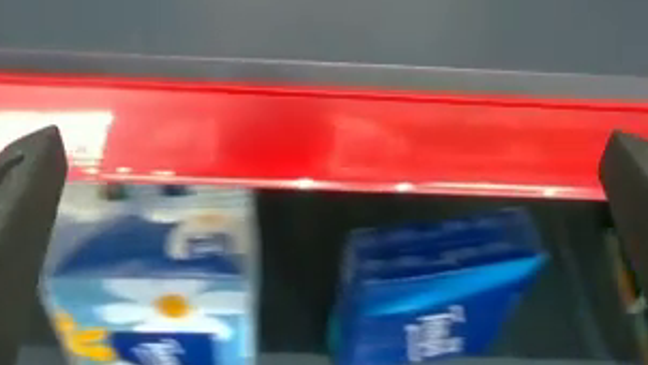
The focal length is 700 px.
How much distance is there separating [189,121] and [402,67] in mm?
82

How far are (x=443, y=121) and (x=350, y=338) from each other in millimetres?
355

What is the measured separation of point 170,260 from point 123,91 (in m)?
0.226

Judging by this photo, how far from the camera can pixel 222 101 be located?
0.849ft

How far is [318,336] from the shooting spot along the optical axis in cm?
66.1

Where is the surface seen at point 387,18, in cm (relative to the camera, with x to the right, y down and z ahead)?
(2.6, -6.6, 28.8)

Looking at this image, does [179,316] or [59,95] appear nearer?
[59,95]

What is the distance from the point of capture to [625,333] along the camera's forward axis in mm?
690

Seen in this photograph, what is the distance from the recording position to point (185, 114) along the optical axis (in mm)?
259

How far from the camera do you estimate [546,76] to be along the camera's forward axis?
0.274 metres

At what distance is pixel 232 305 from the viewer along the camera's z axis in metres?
0.477

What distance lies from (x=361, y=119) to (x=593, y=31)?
108 mm

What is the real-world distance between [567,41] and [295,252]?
461 mm

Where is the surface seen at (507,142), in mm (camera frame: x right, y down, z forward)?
(69, -15, 269)

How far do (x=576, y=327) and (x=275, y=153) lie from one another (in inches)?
20.38

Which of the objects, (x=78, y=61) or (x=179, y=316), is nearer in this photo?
(x=78, y=61)

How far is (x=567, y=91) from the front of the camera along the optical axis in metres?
0.277

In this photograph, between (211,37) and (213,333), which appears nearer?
(211,37)

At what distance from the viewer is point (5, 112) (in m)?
0.253

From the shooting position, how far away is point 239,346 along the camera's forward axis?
1.687 feet

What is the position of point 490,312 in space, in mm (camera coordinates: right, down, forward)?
(139, 108, 600)
